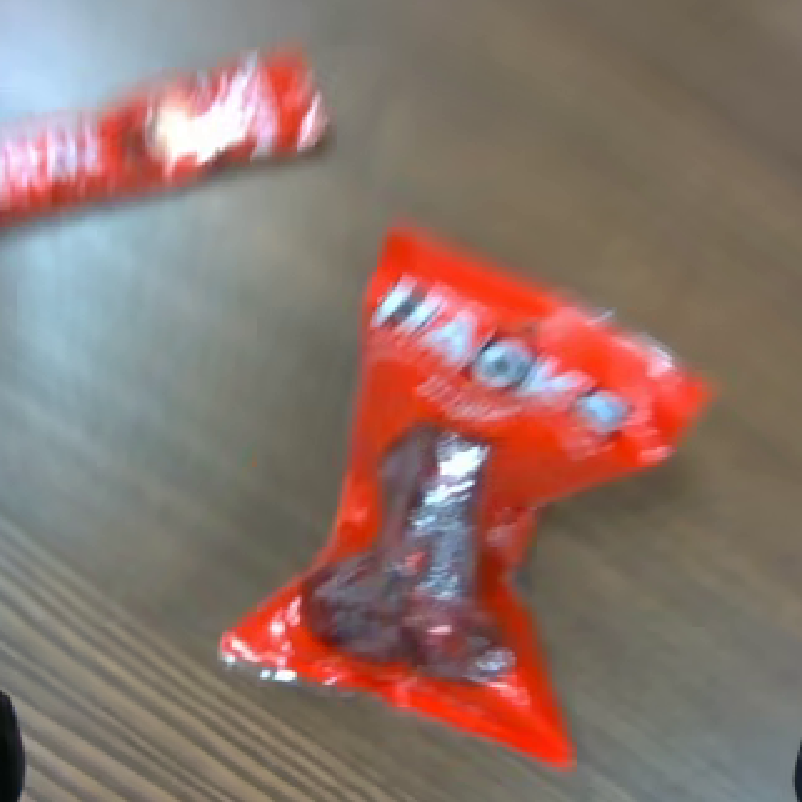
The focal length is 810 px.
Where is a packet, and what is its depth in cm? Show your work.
Location: (525, 401)
Endpoints: (396, 704), (564, 301)
Apparent size = sqrt((564 - 396)^2 + (704 - 301)^2) = 437 px
Real size ≈ 13.9 cm
Distance from the camera = focal length * real size / apparent size = 810 * 13.9 / 437 = 25.8 cm
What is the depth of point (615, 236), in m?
0.307
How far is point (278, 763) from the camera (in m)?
0.277
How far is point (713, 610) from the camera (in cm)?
29.6
